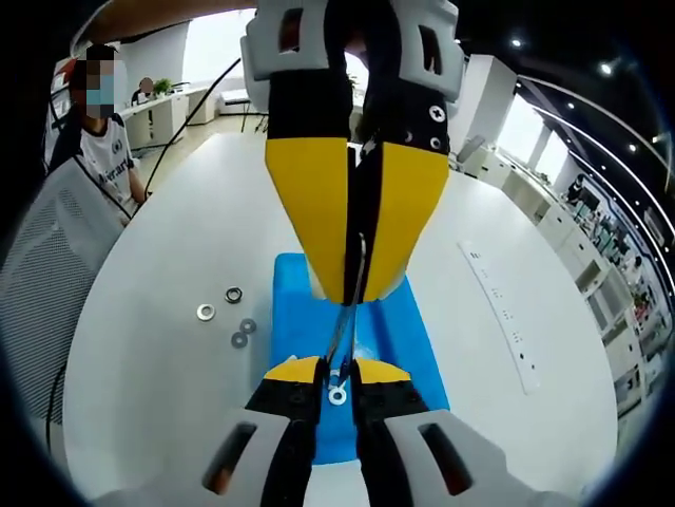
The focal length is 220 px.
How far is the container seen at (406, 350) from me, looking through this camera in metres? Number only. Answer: 0.181
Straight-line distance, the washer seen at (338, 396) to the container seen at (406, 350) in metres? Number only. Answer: 0.073
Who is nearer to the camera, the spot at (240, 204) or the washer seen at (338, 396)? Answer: washer seen at (338, 396)
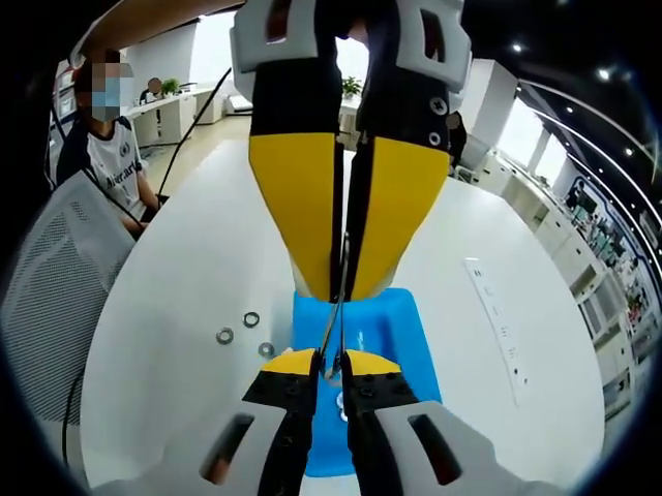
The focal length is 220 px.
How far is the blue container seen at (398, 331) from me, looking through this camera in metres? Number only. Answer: 0.222
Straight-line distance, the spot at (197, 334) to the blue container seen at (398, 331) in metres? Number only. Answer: 0.218
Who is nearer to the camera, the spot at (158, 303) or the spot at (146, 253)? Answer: spot at (158, 303)
